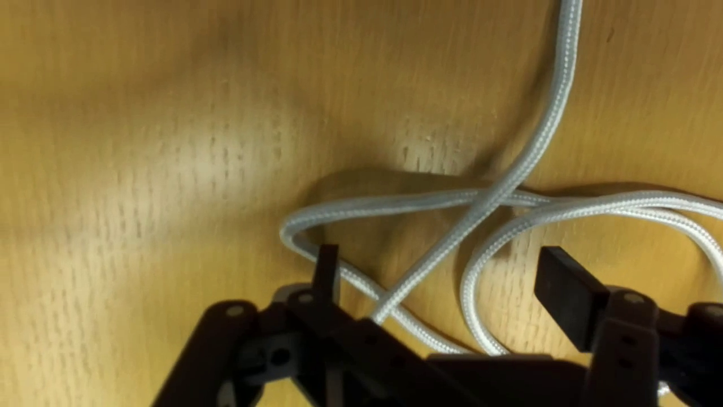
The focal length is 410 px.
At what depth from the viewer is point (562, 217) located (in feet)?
0.565

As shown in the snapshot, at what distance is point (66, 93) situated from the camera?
0.140m

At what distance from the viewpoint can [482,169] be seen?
0.542ft

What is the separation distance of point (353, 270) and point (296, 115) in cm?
6.6

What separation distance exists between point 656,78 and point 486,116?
70 mm

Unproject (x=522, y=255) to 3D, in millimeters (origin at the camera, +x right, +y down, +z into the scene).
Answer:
(68, 21, 178)

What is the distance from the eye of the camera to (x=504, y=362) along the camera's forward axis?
3.75 inches

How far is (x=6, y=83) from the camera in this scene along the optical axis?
0.137 meters

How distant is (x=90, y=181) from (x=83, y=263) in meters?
0.033

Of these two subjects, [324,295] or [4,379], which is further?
[4,379]

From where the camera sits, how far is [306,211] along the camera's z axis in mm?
161

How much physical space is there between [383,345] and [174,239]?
104 mm

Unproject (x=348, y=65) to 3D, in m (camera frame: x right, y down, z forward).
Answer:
(-0.005, -0.050, 0.148)

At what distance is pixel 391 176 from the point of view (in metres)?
0.162

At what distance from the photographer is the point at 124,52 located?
5.45 inches

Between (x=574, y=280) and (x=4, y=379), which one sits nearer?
(x=574, y=280)

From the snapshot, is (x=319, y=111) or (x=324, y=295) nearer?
(x=324, y=295)

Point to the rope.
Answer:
(436, 253)
